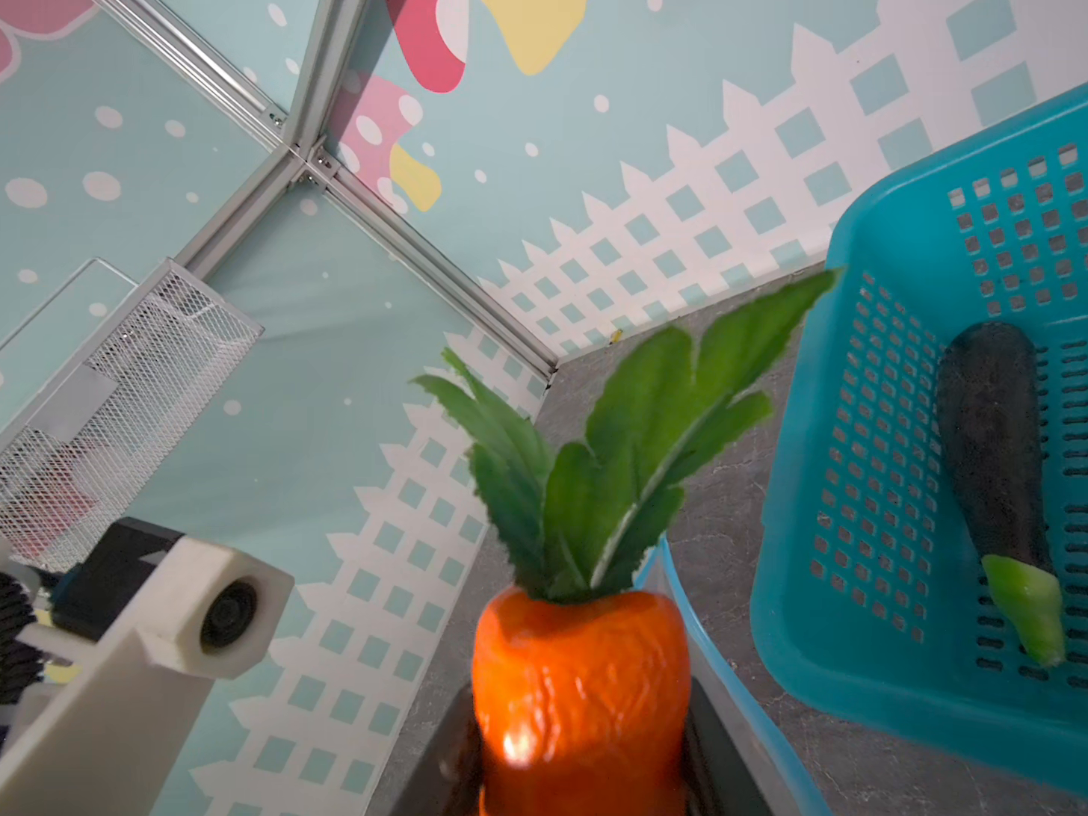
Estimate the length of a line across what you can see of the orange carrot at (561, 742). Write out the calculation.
Actual span ~ 2.9 cm
Opposite edges: (483, 742), (681, 742)
Span in pixels = 681 - 483 = 198 px
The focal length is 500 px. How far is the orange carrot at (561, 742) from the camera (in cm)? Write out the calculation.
Depth = focal length * actual span / span in pixels = 500 * 2.9 / 198 = 7.3 cm
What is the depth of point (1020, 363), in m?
0.247
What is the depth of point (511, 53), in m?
0.452
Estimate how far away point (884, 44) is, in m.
0.347
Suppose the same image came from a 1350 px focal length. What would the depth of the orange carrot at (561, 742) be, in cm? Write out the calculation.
Depth = focal length * actual span / span in pixels = 1350 * 2.9 / 198 = 19.8 cm
